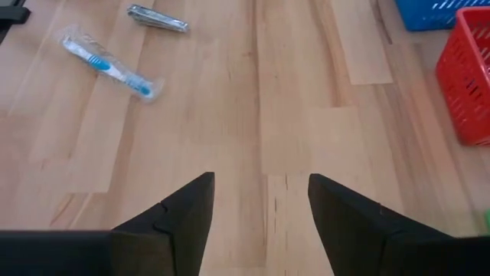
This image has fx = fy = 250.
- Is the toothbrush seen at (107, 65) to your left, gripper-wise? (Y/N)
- Y
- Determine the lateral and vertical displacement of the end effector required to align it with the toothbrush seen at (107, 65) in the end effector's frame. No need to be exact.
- left by 0.16 m; up by 0.04 m
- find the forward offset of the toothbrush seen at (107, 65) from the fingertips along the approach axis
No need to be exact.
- 0.19 m
